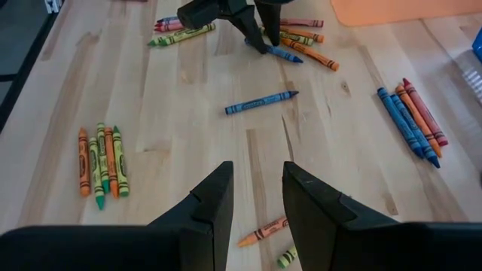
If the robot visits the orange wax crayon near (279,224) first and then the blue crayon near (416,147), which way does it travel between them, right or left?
right
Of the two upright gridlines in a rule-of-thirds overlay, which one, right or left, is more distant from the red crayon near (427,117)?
left
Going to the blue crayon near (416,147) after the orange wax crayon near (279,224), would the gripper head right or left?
right
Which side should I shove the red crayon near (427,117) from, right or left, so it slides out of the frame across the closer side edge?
left
